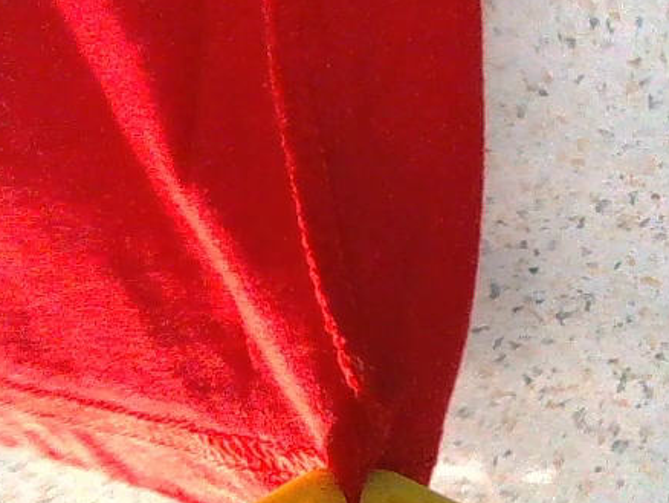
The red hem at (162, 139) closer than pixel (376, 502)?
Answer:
No
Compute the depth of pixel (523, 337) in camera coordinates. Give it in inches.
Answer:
4.9 in
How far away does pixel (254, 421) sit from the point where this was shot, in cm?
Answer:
13.3 cm
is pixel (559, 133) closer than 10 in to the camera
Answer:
Yes
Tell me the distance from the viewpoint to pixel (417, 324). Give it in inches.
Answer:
4.9 in
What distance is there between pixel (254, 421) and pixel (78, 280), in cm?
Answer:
5.0 cm
